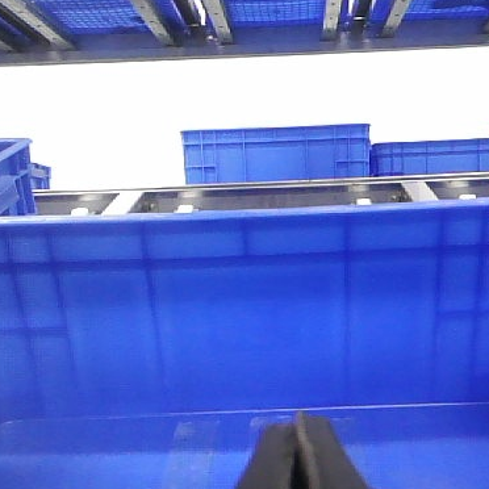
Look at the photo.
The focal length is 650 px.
(1) Please report the left/right offset of the blue crate at pixel (79,379) from the gripper. (Unit: m) Roughly is fine.
Solution: 0.16 meters left.
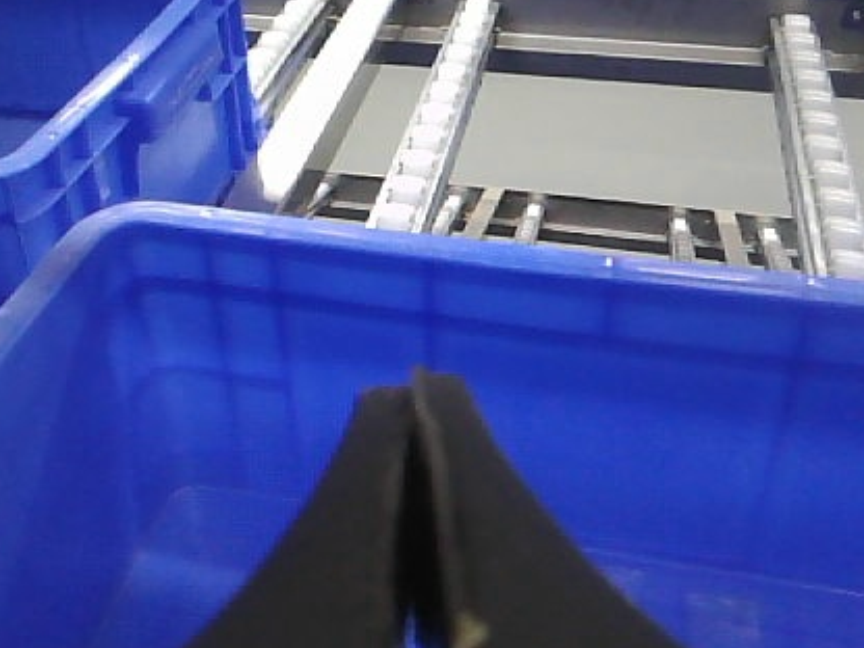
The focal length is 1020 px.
(2) Please report the left/right offset of the blue crate at pixel (811,468) from the gripper. (Unit: m) Roughly is fine.
Solution: 0.16 meters right.
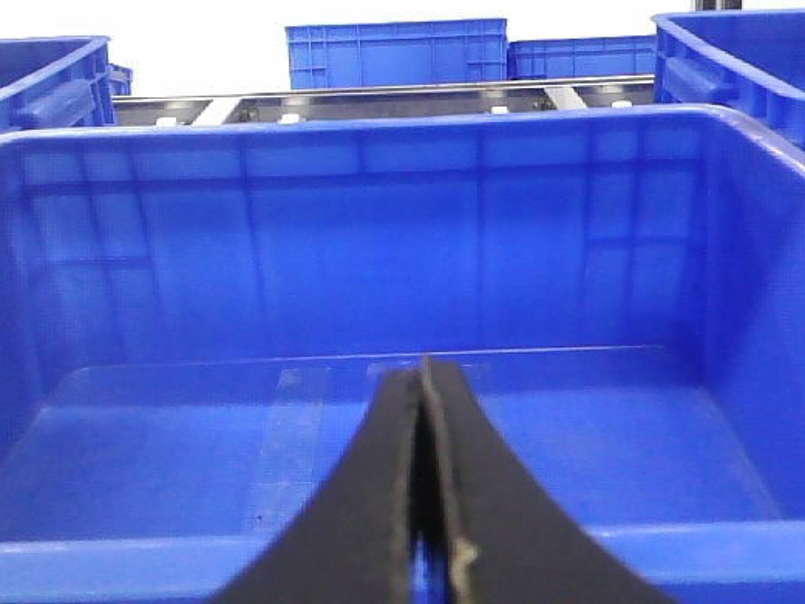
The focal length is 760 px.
(3) Please report the left/right offset of the blue crate at pixel (166,314) from the gripper. (Unit: m) Roughly is fine.
Solution: 0.16 meters left.
